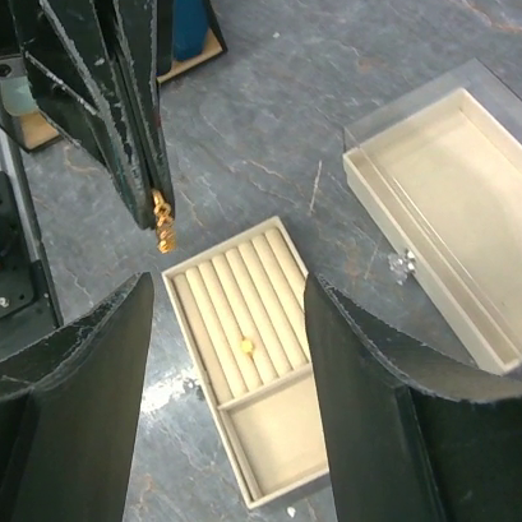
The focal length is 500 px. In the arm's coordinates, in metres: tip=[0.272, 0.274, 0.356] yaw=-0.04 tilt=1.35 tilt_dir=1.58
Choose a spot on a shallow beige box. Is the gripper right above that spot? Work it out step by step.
Shallow beige box: pixel (235, 295)
Where the gripper would land: (315, 414)
Offset right in the picture ≈ -0.069 m
Offset up in the picture ≈ 0.110 m
Picture right, in the arm's axes = (cos(yaw), sin(yaw)) = (cos(-0.04), sin(-0.04)) = (0.999, -0.040)
Picture up, in the arm's axes = (-sin(yaw), cos(yaw)) = (0.040, 0.999)
Move = offset right × picture right + offset up × picture up = -0.069 × (0.999, -0.040) + 0.110 × (0.040, 0.999) = (-0.065, 0.113) m
New position = tip + move = (0.272, 0.274) + (-0.065, 0.113) = (0.207, 0.387) m
Length of the move = √((-0.065)² + 0.113²) = 0.130 m
Lined up (within 0.02 m)? 0.130 ≥ 0.02, so no
